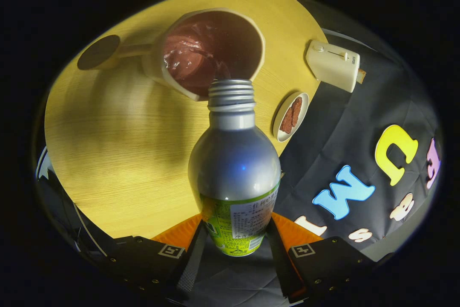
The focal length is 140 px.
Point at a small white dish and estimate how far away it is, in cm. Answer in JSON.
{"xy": [281, 135], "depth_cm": 49.2}
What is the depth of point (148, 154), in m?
0.20
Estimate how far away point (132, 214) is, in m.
0.24
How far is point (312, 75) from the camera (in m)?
0.41
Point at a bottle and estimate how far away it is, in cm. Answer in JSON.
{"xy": [234, 165], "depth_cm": 7.1}
